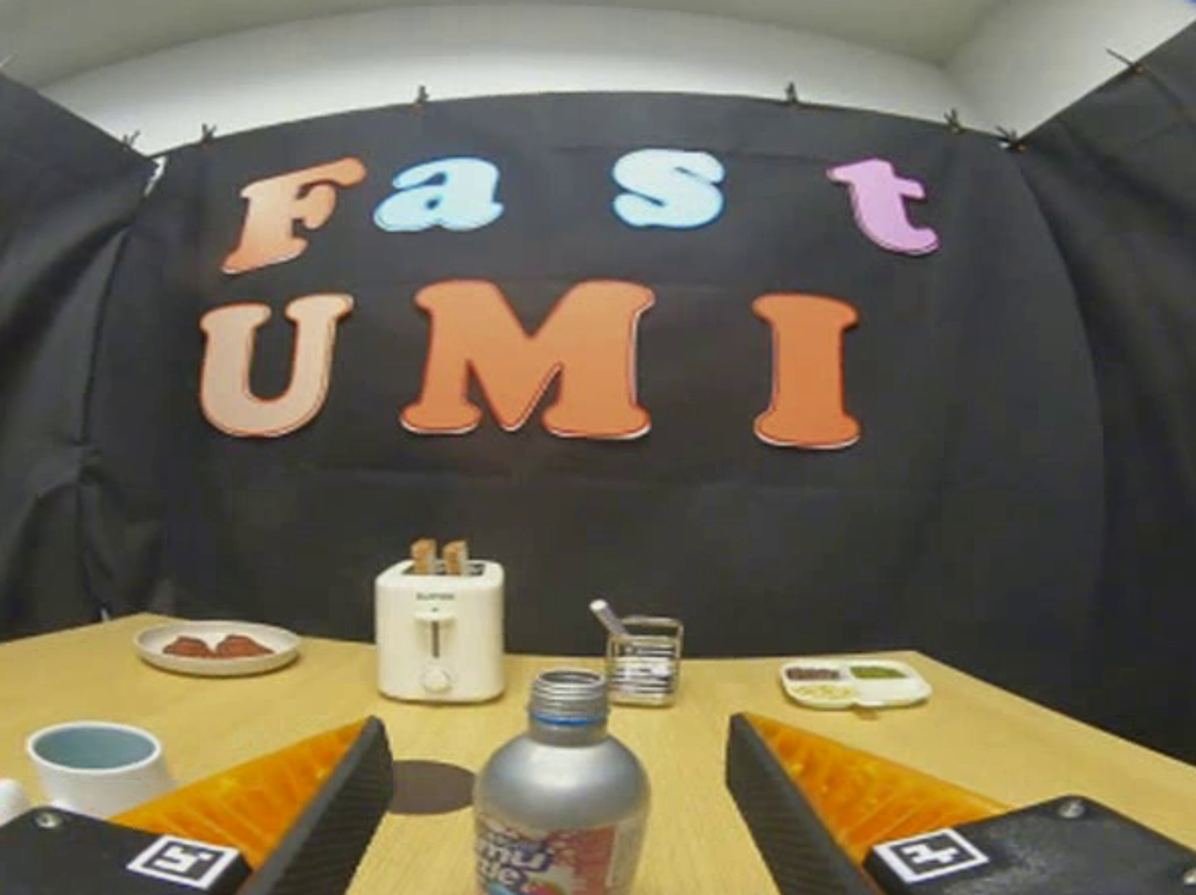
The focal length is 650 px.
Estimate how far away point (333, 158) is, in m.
0.987
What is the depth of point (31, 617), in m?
0.847
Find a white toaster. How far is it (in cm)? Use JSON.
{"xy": [440, 629], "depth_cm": 66.4}
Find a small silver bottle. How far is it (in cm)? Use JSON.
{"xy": [559, 823], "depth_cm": 22.4}
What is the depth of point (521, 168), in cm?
94.5
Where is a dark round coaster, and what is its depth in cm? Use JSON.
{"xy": [430, 787], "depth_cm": 44.9}
